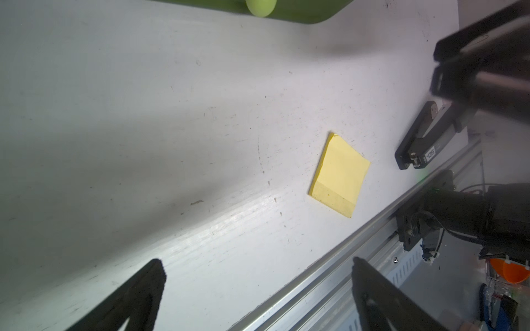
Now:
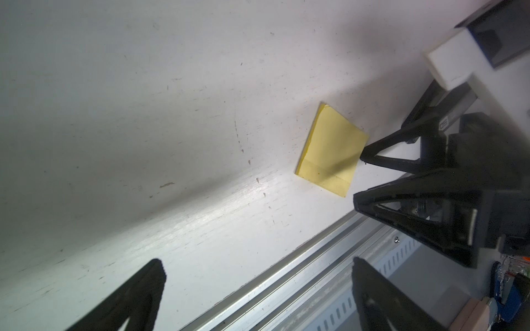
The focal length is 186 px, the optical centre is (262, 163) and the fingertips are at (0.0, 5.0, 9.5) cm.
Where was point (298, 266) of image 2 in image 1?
[309, 286]
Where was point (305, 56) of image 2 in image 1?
[316, 92]
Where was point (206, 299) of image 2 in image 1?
[225, 320]
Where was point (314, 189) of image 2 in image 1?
[323, 209]
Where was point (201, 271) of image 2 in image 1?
[221, 289]
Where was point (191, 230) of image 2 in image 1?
[214, 247]
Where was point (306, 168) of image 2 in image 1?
[318, 189]
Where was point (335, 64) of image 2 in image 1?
[340, 99]
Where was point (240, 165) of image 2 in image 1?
[261, 186]
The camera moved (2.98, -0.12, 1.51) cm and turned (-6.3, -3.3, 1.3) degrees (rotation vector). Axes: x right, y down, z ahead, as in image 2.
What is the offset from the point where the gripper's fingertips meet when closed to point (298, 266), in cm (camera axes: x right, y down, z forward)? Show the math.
Same point in image 1: (309, 286)
Lens distortion: small
With the camera's turn undone = (309, 286) rotated by (6.3, 3.3, -1.3) degrees = (320, 259)
Shift in x = 320 - 298 = 22 px
Pixels from centre = 320 - 262 = 58 px
Depth = (focal length * move right - pixels from centre * move ahead) / shift = (186 * 2.98 - 58 * 1.51) / 22 = (554.28 - 87.58) / 22 = 466.7 / 22 = 21.2 cm
Right of the camera: about 4.1 cm
Down from the camera: about 11.1 cm
From the fingertips = (right, down, depth) - fingertips = (4.1, 11.1, 21.2) - (0.0, 5.0, 9.5) = (4.1, 6.1, 11.7) cm
Between the fingers? no
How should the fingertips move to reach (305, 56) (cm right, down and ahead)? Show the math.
Same point in image 1: (316, 92)
Lens distortion: small
With the camera's turn undone = (316, 92) rotated by (6.3, 3.3, -1.3) degrees = (329, 64)
Shift in x = 329 - 305 = 24 px
Pixels from centre = 329 - 262 = 67 px
Depth = (focal length * move right - pixels from centre * move ahead) / shift = (186 * 2.98 - 67 * 1.51) / 24 = (554.28 - 101.17) / 24 = 453.11 / 24 = 18.9 cm
Right of the camera: about 4.4 cm
Down from the camera: about -10.2 cm
From the fingertips = (right, down, depth) - fingertips = (4.4, -10.2, 18.9) - (0.0, 5.0, 9.5) = (4.4, -15.2, 9.4) cm
Between the fingers? no
